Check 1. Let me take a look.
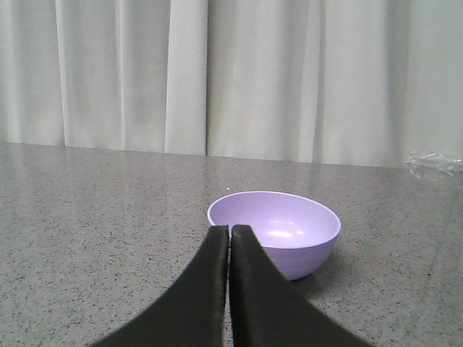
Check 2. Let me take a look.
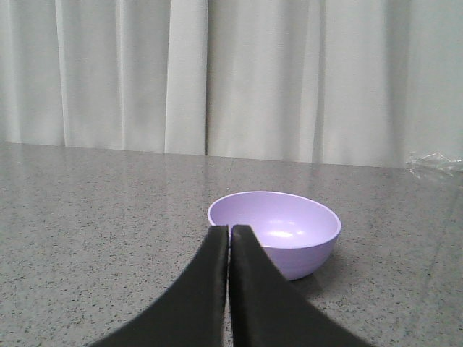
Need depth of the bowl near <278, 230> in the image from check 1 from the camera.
Somewhere near 16.4 inches.

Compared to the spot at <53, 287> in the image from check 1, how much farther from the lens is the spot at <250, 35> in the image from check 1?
Around 16.4 inches, I think.

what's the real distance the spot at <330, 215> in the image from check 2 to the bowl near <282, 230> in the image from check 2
2.5 inches

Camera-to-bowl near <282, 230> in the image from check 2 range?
16.3 inches, roughly.

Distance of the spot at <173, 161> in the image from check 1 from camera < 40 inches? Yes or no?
Yes.

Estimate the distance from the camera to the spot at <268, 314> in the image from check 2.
About 2.8 inches.

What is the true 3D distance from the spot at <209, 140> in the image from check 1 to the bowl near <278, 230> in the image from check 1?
Looks like 16.8 inches.

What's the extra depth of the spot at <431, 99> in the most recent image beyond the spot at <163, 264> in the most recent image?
Around 15.2 inches, I think.

